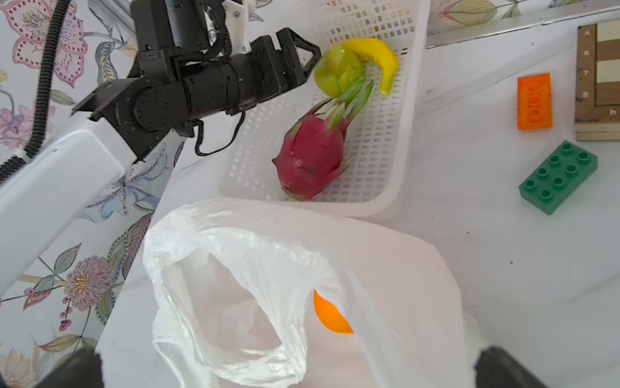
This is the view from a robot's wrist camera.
<question>Need depth of the banana located at <379, 60> from the camera.</question>
<answer>roughly 55.3 cm</answer>
<question>Tell me the distance from the camera to the dragon fruit located at <310, 151>.</question>
<answer>roughly 48.7 cm</answer>
<question>Guess how far the point at <605, 56> is from the lens.</question>
<answer>roughly 39.7 cm</answer>
<question>how far the dragon fruit located at <310, 151> from the point at <605, 56></question>
<answer>roughly 32.1 cm</answer>
<question>Estimate the camera's range to the point at <2, 249>.</question>
<answer>roughly 26.3 cm</answer>
<question>Need the farther of the point at <554, 34> and the point at <591, 220> from the camera.</question>
<answer>the point at <554, 34></answer>
<question>Would you say the point at <219, 80> lies more than 90 cm from where the camera is?</question>
<answer>no</answer>
<question>depth of the point at <447, 130></question>
<answer>roughly 48.9 cm</answer>
